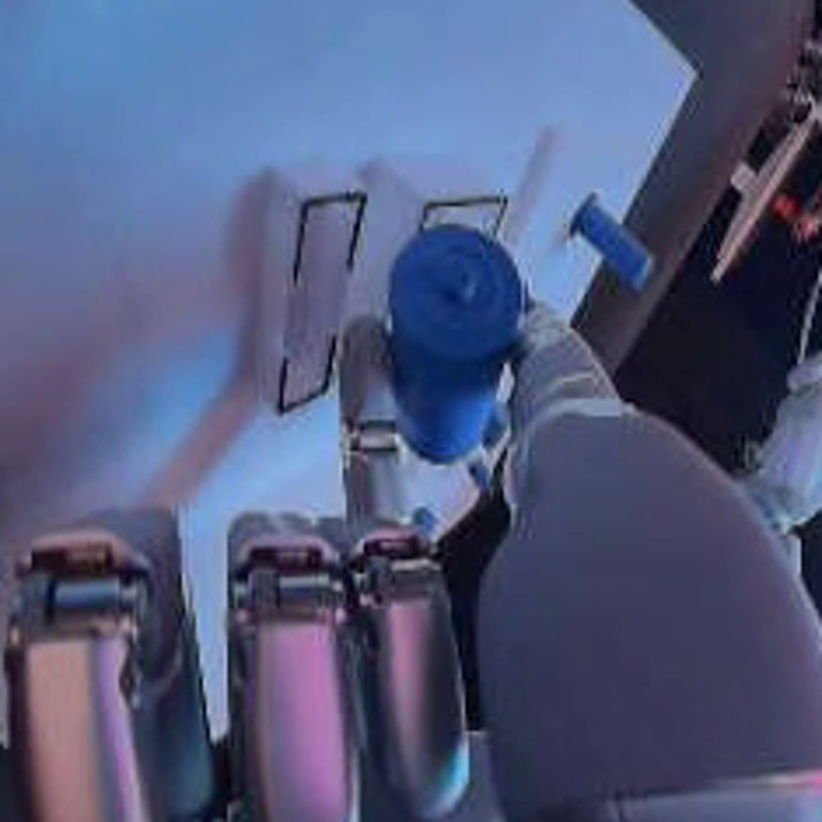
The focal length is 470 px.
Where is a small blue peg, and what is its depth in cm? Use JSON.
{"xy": [610, 250], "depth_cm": 21.8}
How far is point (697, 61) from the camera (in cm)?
23.7
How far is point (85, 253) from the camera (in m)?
0.070
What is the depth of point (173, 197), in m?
0.079
